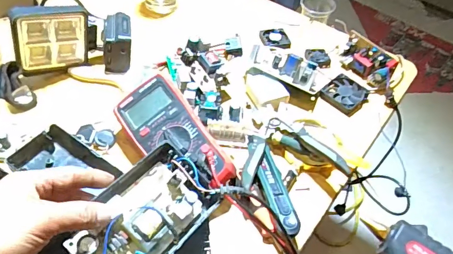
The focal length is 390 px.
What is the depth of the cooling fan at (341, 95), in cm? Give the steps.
Edges: (326, 85), (360, 108)
Actual span ≈ 6.8 cm
Span in pixels = √((360 - 326)² + (108 - 85)²) = 41 px
Depth = focal length · actual span / span in pixels = 390 · 6.8 / 41 = 64.7 cm
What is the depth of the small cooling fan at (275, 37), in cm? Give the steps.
Edges: (260, 38), (289, 38)
Actual span ≈ 5.5 cm
Span in pixels = 289 - 260 = 29 px
Depth = focal length · actual span / span in pixels = 390 · 5.5 / 29 = 74.0 cm
